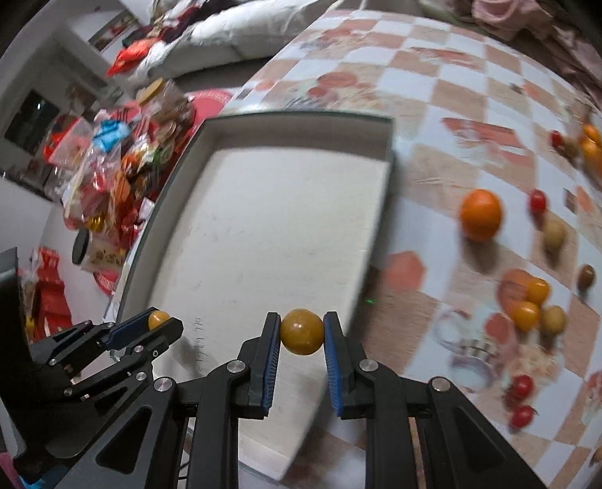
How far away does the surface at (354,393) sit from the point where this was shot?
Approx. 64 mm.
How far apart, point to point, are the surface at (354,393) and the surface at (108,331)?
Approx. 187 mm.
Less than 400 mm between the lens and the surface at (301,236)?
Yep.
